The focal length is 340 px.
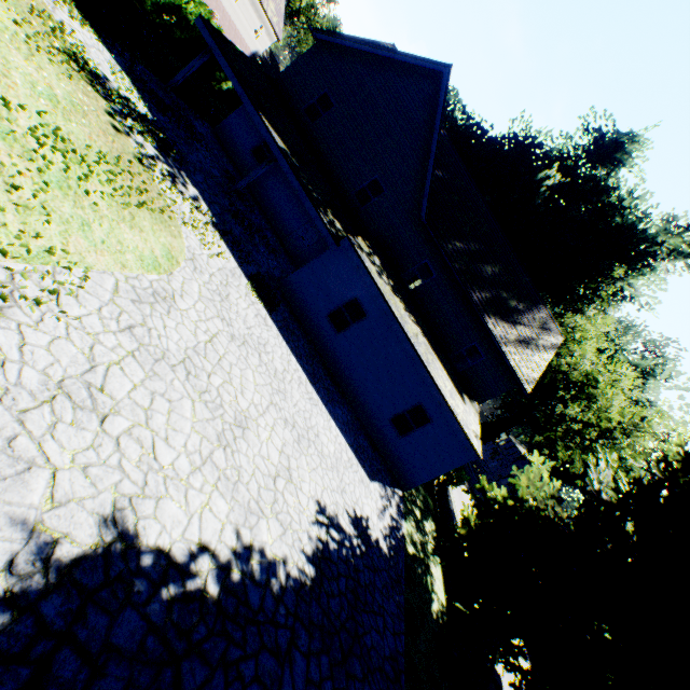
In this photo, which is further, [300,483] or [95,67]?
[95,67]

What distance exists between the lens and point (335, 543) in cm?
779

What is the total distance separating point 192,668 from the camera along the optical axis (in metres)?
3.87

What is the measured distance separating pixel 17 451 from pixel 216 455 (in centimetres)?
280

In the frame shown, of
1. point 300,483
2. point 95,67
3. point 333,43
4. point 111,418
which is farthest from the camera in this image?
point 333,43

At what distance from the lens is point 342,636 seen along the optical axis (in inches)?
250

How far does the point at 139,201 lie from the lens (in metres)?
8.00

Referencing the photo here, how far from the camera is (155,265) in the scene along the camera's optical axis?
730cm

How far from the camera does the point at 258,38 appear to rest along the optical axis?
3962 centimetres

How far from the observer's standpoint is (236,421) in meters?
6.95

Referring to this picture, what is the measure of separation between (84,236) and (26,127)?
7.42 feet

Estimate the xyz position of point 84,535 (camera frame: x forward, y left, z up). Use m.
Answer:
(3.63, 2.74, -2.00)

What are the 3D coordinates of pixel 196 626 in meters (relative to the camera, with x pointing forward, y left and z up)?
(4.15, 1.78, -3.39)

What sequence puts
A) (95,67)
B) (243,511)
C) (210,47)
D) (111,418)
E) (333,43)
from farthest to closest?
1. (333,43)
2. (210,47)
3. (95,67)
4. (243,511)
5. (111,418)

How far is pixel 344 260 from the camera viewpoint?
13633mm

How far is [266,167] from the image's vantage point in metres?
14.2

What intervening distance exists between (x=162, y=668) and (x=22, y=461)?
8.52 ft

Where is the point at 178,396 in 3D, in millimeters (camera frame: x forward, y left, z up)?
(5887, 2842, -874)

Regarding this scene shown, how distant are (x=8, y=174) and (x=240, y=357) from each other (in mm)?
5010

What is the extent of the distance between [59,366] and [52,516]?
1.83 metres

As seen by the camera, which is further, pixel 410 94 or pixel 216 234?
pixel 410 94

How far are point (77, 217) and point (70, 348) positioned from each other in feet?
9.35

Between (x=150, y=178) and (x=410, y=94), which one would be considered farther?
(x=410, y=94)
